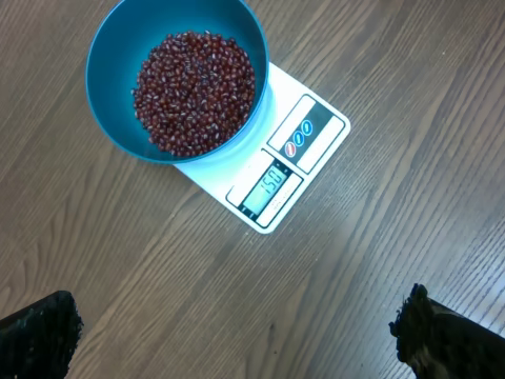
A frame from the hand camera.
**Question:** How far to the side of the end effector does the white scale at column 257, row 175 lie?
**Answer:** Right: 1.2 cm

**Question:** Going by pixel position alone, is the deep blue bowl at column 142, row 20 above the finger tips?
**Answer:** Yes

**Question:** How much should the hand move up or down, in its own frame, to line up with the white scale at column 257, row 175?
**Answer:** Down: 7.4 cm

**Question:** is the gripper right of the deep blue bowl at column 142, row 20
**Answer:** Yes

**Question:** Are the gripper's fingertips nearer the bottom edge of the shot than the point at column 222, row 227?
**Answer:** Yes

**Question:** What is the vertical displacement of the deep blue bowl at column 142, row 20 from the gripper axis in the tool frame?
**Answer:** Up: 7.5 cm

